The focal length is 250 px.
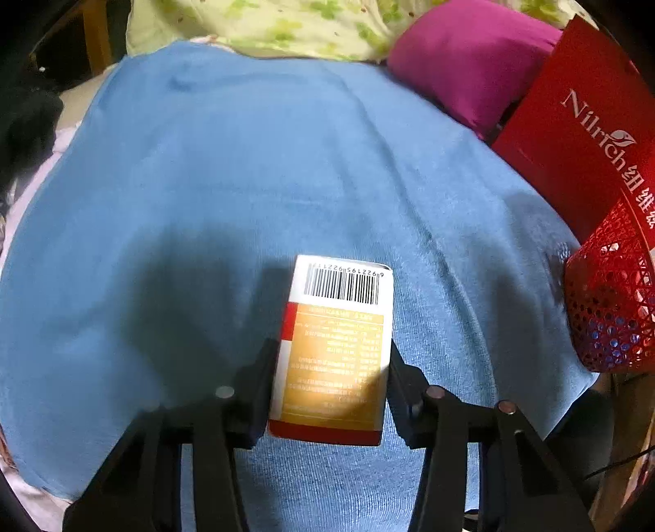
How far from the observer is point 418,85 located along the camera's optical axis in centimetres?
37.5

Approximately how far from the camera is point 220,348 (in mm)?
137

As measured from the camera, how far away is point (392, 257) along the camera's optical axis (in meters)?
0.177

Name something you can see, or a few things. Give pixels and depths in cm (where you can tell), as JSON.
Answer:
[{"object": "blue cloth", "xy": [246, 184], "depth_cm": 19.6}, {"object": "magenta cushion", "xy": [467, 57]}]

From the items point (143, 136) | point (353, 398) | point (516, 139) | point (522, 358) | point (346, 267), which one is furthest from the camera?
point (516, 139)

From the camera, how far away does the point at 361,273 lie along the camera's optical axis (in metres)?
0.113

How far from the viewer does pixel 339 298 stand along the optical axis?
10.8 centimetres

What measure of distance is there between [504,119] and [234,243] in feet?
1.471

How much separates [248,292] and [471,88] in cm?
46.1

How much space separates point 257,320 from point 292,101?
29.4 cm

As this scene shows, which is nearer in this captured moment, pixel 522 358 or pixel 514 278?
pixel 522 358

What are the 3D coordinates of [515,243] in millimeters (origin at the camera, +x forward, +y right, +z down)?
(214, 204, -40)

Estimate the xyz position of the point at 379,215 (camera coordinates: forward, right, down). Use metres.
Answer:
(0.193, 0.042, -0.052)

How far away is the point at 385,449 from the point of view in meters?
0.122

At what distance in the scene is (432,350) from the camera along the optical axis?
0.497ft

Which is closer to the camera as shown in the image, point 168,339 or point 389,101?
point 168,339

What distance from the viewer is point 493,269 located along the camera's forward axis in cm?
19.0
